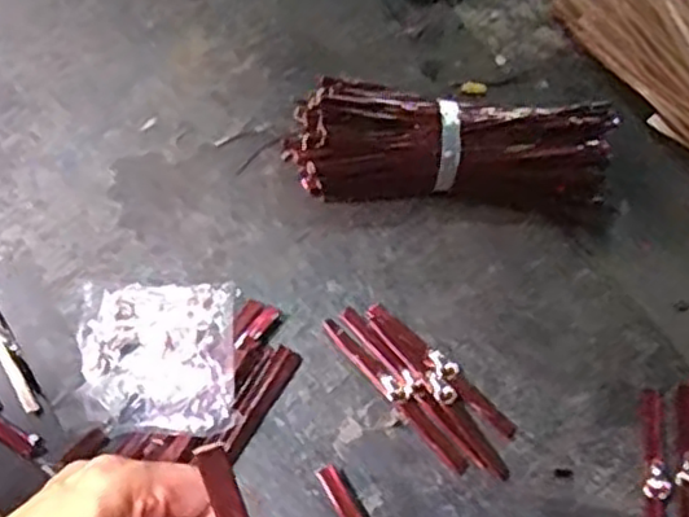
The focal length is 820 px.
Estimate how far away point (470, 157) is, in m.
0.62
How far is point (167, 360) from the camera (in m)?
0.58
